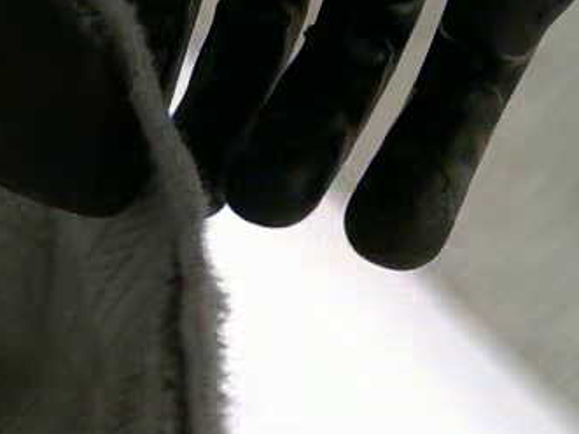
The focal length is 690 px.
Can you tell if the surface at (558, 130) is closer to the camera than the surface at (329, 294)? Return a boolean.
False
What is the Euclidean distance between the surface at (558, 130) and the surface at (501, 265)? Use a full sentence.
The actual distance between the surface at (558, 130) and the surface at (501, 265) is close to 12.5 cm.
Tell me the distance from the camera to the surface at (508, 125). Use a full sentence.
The surface at (508, 125) appears at a camera distance of 63.8 cm.
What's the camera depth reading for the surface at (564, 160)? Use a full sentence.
The image puts the surface at (564, 160) at a depth of 62.9 cm.
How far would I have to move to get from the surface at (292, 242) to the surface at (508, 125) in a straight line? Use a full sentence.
A string stretched from the surface at (292, 242) to the surface at (508, 125) would measure 22.5 cm.
